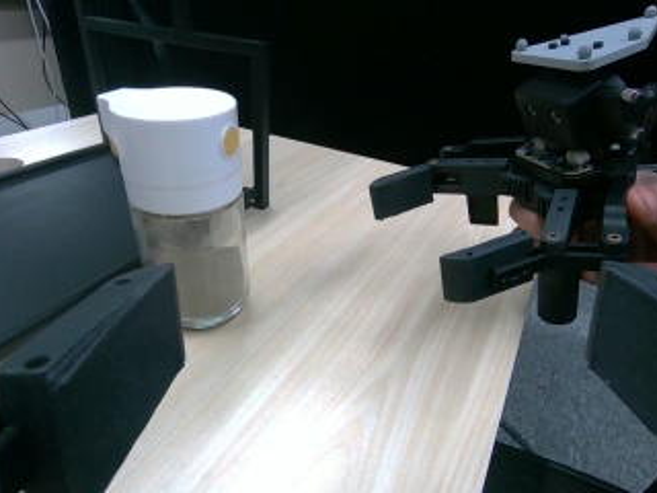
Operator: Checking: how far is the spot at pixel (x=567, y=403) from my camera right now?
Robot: It's about 97.5 centimeters away.
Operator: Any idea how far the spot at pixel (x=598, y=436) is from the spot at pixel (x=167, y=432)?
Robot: Just about 100.4 centimeters.
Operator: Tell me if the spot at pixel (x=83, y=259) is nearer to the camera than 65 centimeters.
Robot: yes
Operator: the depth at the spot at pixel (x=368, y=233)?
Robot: Maybe 35.7 centimeters.
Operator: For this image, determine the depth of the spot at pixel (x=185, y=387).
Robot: It's roughly 21.8 centimeters from the lens.
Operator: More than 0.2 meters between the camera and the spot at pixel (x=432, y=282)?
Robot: yes
